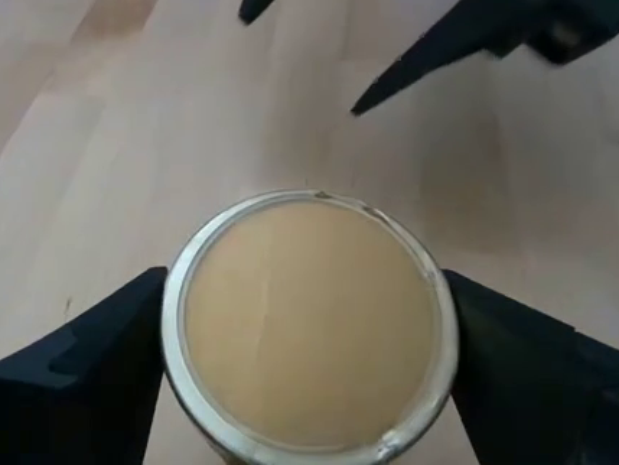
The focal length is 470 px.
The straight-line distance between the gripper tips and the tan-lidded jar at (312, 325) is 1.9 centimeters.
